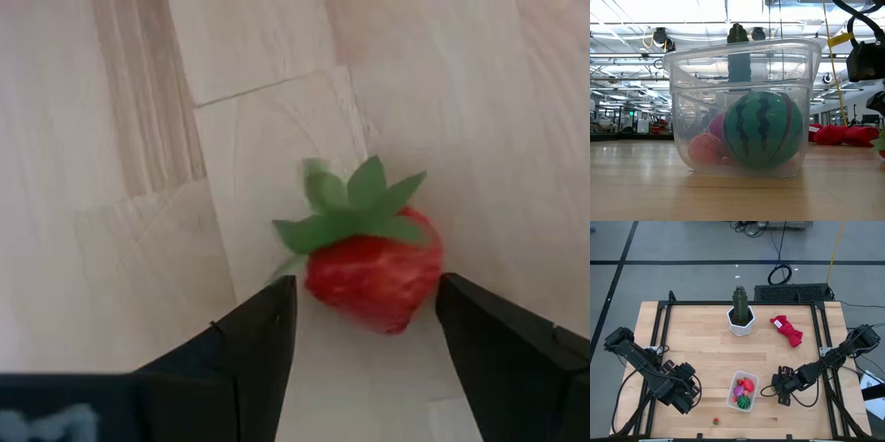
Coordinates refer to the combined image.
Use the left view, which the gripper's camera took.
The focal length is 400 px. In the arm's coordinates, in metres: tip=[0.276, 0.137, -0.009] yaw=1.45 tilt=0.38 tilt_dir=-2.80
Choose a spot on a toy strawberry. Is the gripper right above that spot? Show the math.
Toy strawberry: pixel (372, 267)
Where the gripper would land: (368, 290)
Error right in the picture ≈ 0.002 m
Error up in the picture ≈ 0.007 m
Picture right, in the arm's axes = (cos(yaw), sin(yaw)) = (cos(1.45), sin(1.45)) = (0.121, 0.993)
Picture up, in the arm's axes = (-sin(yaw), cos(yaw)) = (-0.993, 0.121)
Move = error right × picture right + error up × picture up = 0.002 × (0.121, 0.993) + 0.007 × (-0.993, 0.121) = (-0.007, 0.003) m
Target = tip + move = (0.276, 0.137) + (-0.007, 0.003) = (0.269, 0.140) m
Length of the move = √((-0.007)² + 0.003²) = 0.008 m
Lined up (within 0.02 m)? 0.008 < 0.02, so yes
